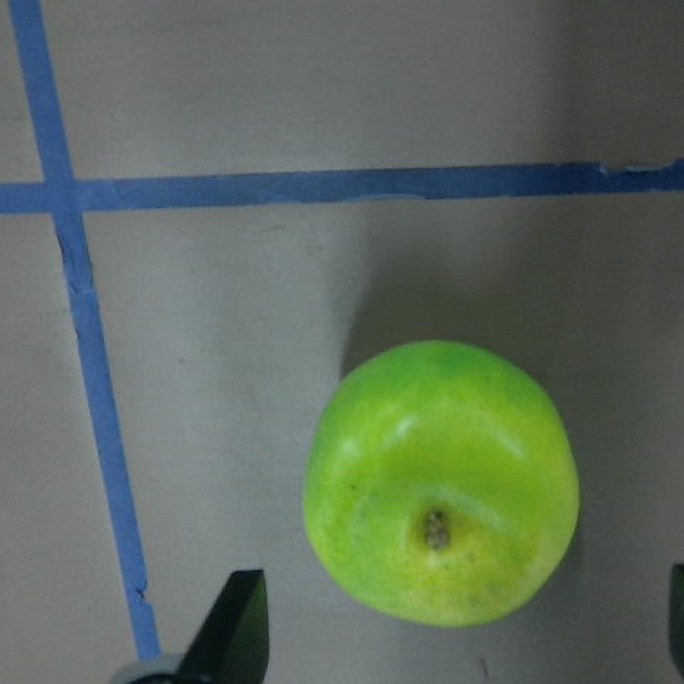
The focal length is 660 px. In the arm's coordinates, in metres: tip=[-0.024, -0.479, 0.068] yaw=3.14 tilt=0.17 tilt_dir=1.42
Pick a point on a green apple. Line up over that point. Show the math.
Green apple: at (439, 483)
Going straight down, the gripper lands at: (460, 538)
Gap right in the picture ~ -0.006 m
Gap up in the picture ~ 0.016 m
Picture right, in the arm's axes = (cos(yaw), sin(yaw)) = (cos(3.14), sin(3.14)) = (-1.000, 0.002)
Picture up, in the arm's axes = (-sin(yaw), cos(yaw)) = (-0.002, -1.000)
Move = gap right * picture right + gap up * picture up = -0.006 * (-1.000, 0.002) + 0.016 * (-0.002, -1.000) = (0.006, -0.016) m
New position = tip + move = (-0.024, -0.479) + (0.006, -0.016) = (-0.018, -0.495) m
Length of the move = sqrt(0.006**2 + (-0.016)**2) = 0.017 m
Lined up to begin with (within 0.02 m)? 0.017 < 0.02, so yes
